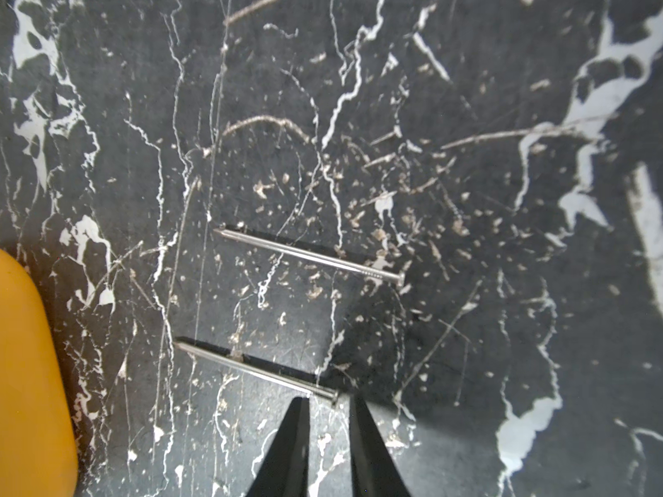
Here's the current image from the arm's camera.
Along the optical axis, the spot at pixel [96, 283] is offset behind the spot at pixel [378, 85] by 35 mm.
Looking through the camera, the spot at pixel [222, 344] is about 116 mm away.
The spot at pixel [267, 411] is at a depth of 115 mm.
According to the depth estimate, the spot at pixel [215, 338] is 117 mm from the camera.
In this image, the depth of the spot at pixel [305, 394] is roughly 110 mm.
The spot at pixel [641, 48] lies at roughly 78 mm from the camera.
